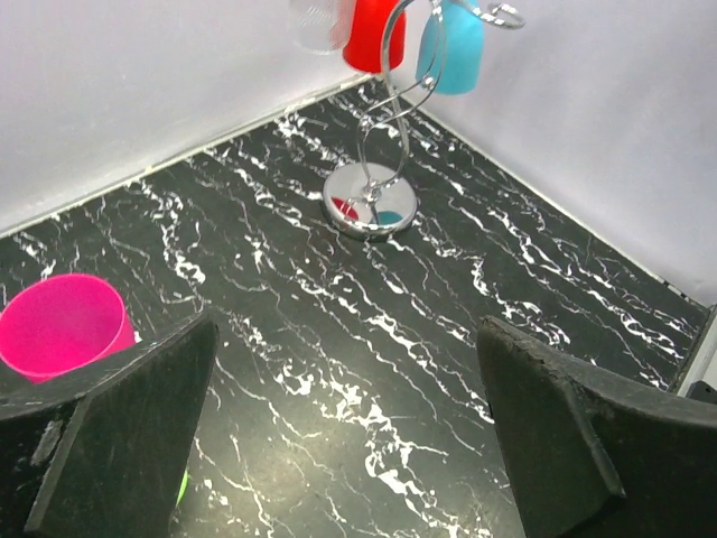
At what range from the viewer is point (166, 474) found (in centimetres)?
11.1

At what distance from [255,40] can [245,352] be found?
472mm

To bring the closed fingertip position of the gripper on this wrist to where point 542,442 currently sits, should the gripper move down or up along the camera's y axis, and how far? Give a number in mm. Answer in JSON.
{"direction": "down", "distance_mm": 20}

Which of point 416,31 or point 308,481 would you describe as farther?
point 416,31

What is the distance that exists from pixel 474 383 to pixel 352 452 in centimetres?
17.0

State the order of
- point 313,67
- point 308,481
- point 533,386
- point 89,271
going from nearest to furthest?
1. point 533,386
2. point 308,481
3. point 89,271
4. point 313,67

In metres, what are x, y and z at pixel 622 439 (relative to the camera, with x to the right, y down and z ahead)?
(0.044, 0.027, 0.070)

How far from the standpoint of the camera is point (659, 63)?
57.7cm

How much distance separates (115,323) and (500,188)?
611 millimetres

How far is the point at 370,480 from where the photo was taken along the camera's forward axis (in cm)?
44.2

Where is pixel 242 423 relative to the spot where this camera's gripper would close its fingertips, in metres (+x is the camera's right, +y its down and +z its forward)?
(-0.110, 0.138, 0.304)

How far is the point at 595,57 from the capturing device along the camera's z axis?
24.61 inches

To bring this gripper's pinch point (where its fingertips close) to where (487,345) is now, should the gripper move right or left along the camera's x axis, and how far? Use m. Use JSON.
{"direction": "right", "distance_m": 0.045}

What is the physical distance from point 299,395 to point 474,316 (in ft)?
0.829

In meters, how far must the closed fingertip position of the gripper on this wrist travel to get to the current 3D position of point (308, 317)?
0.393

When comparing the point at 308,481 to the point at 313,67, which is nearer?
the point at 308,481

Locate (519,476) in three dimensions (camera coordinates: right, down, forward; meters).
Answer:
(0.044, 0.053, 0.113)

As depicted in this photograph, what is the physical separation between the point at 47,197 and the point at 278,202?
29.9cm

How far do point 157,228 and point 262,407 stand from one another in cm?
27.9

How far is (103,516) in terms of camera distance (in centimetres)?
8.4

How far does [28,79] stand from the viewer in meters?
0.475

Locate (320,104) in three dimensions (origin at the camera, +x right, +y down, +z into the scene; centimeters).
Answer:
(-5.3, -30.1, 79.1)

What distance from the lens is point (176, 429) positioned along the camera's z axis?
0.117 m

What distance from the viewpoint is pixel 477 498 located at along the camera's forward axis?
0.449 metres

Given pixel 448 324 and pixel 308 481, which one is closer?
pixel 308 481

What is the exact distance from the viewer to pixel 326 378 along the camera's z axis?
0.496 metres

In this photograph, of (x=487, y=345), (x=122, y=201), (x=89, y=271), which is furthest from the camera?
(x=122, y=201)
